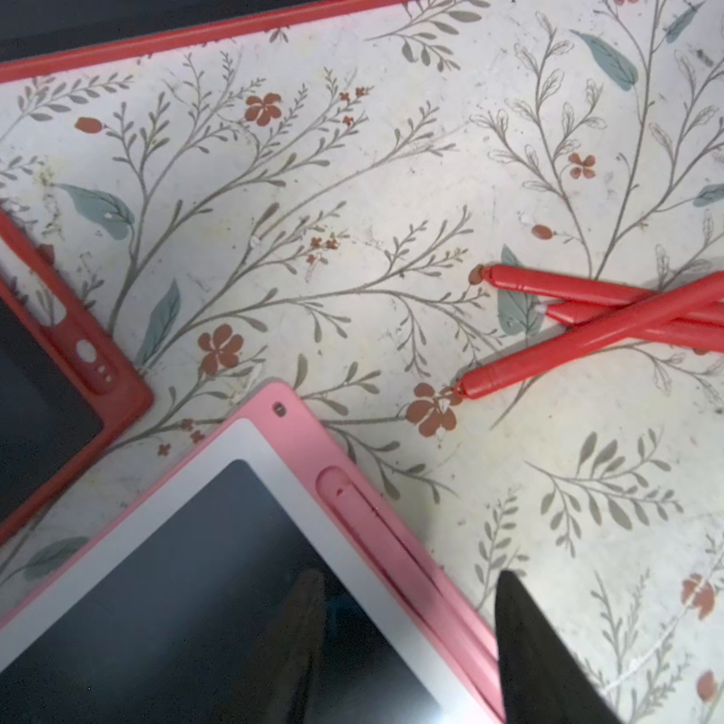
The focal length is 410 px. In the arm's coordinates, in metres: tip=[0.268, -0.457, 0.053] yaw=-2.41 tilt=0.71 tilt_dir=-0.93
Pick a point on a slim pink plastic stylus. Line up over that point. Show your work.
Slim pink plastic stylus: pixel (385, 539)
Going straight down, the gripper lands at: (397, 559)
Offset right in the picture: about -0.003 m
Offset up in the picture: about 0.005 m
Picture right, in the arm's axes = (cos(yaw), sin(yaw)) = (cos(-2.41), sin(-2.41)) = (-0.744, -0.668)
Picture up, in the arm's axes = (-sin(yaw), cos(yaw)) = (0.668, -0.744)
Move = offset right * picture right + offset up * picture up = -0.003 * (-0.744, -0.668) + 0.005 * (0.668, -0.744) = (0.006, -0.002) m
Goal = tip + move = (0.268, -0.457) + (0.006, -0.002) = (0.274, -0.459) m
Distance to move = sqrt(0.006^2 + (-0.002)^2) = 0.006 m
Lined up already (within 0.02 m)? 0.006 < 0.02, so yes
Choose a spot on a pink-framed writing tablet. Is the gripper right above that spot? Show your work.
Pink-framed writing tablet: pixel (262, 406)
Going straight down, the gripper lands at: (397, 559)
Offset right in the picture: about -0.043 m
Offset up in the picture: about 0.044 m
Picture right, in the arm's axes = (cos(yaw), sin(yaw)) = (cos(-2.41), sin(-2.41)) = (-0.744, -0.668)
Picture up, in the arm's axes = (-sin(yaw), cos(yaw)) = (0.668, -0.744)
Move = offset right * picture right + offset up * picture up = -0.043 * (-0.744, -0.668) + 0.044 * (0.668, -0.744) = (0.061, -0.004) m
Goal = tip + move = (0.268, -0.457) + (0.061, -0.004) = (0.329, -0.461) m
Distance to move = sqrt(0.061^2 + (-0.004)^2) = 0.061 m
Lined up (within 0.02 m)? 0.061 >= 0.02, so no
